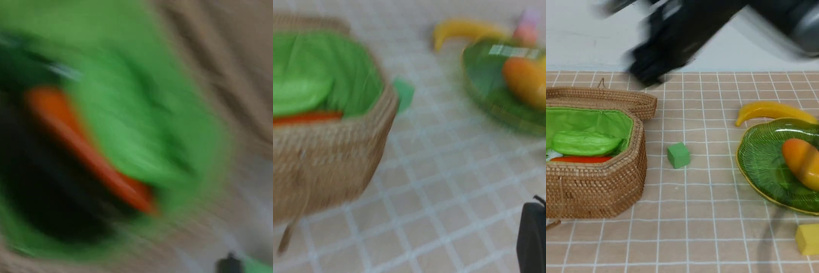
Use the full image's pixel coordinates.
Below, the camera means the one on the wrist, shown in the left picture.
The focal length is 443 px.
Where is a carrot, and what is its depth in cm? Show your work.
Position in the image: (87, 147)
Edge pixels: (35, 88), (149, 213)
Size in pixels = √((149 - 35)² + (213 - 88)²) = 169 px
Physical size ≈ 13.2 cm
Distance = focal length · physical size / size in pixels = 443 · 13.2 / 169 = 34.6 cm
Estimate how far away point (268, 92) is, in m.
0.363
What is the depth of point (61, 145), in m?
0.328
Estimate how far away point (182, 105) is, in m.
0.298
